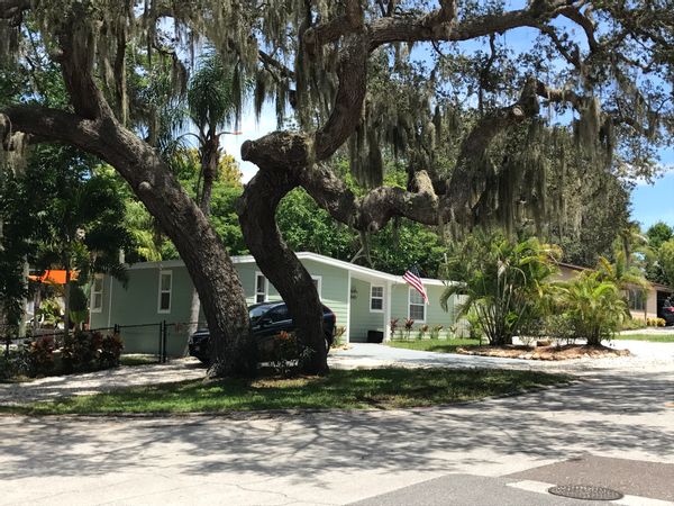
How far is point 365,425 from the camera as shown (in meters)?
9.43

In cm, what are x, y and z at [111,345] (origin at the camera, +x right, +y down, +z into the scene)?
(-565, 233, 1786)

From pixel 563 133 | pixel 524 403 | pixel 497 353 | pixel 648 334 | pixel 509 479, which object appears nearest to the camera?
pixel 509 479

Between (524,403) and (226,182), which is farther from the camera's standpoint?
(226,182)

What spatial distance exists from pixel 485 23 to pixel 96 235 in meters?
11.0

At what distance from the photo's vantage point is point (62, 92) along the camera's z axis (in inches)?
792

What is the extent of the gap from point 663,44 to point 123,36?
9.72m

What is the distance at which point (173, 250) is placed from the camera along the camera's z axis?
34.7 m

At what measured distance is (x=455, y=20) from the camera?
1214 cm

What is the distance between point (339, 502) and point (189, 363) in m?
14.0

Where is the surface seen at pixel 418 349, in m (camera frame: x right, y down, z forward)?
(2.80, 3.30, 24.45)

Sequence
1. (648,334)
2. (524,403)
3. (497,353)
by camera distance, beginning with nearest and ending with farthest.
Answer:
(524,403), (497,353), (648,334)

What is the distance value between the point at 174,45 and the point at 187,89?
212cm

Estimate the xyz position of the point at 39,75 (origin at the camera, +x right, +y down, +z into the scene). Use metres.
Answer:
(-7.70, -4.59, 18.45)

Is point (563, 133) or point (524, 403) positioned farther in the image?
point (563, 133)

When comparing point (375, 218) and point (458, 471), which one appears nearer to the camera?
point (458, 471)

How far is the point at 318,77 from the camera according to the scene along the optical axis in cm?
1348

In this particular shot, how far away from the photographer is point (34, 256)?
17.5 meters

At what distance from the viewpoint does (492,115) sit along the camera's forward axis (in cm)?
1337

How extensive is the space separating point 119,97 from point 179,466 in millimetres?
9994

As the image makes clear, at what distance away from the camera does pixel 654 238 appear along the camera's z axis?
6869 centimetres

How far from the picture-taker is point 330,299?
1009 inches

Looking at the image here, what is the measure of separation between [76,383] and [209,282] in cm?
362
